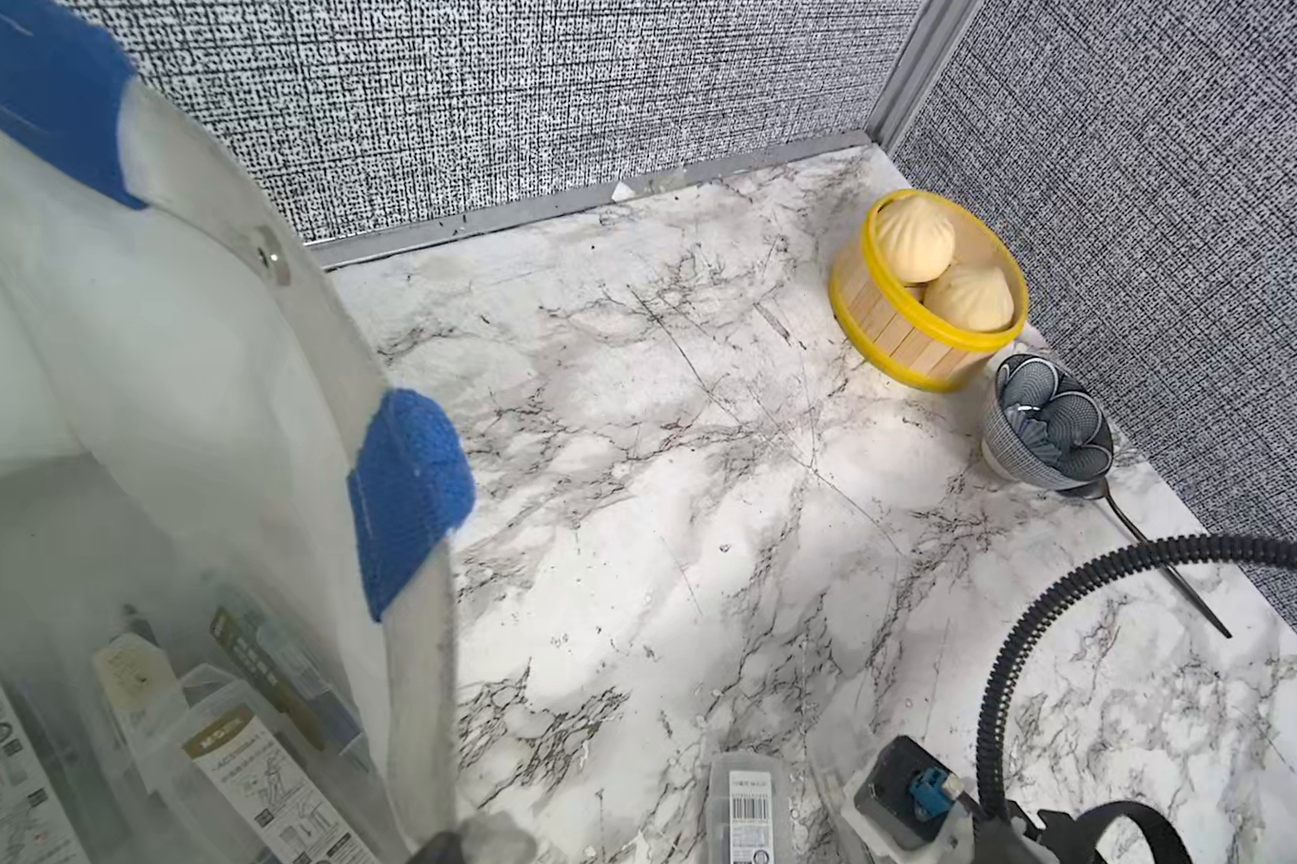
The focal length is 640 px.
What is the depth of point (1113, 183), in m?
0.623
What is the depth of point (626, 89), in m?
0.510
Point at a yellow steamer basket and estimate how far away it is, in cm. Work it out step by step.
Pixel: (927, 355)
Endpoints: (862, 227), (989, 354)
Size in pixels = sqrt((989 - 862)^2 + (354 - 227)^2) = 180 px
True size ≈ 14.1 cm
Depth = focal length * true size / size in pixels = 640 * 14.1 / 180 = 50.1 cm
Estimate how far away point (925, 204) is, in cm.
53.9
